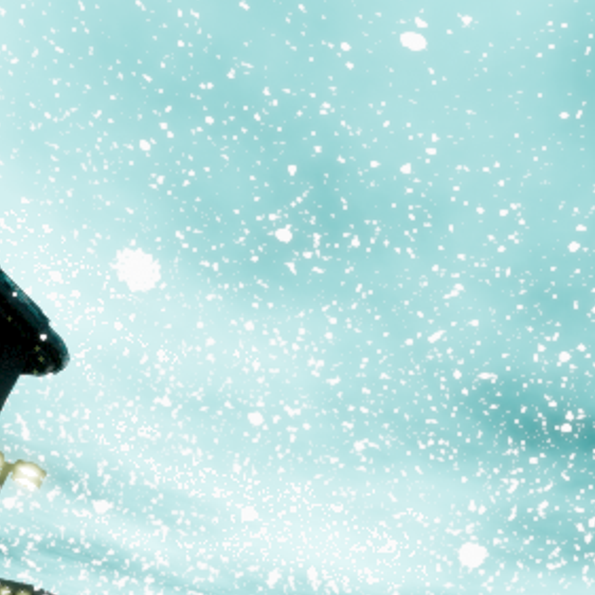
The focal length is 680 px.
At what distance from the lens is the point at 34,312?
21169 millimetres

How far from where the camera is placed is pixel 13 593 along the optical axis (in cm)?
4461

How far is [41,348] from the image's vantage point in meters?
21.5

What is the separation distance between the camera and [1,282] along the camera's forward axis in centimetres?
1999

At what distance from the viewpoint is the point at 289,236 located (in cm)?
690
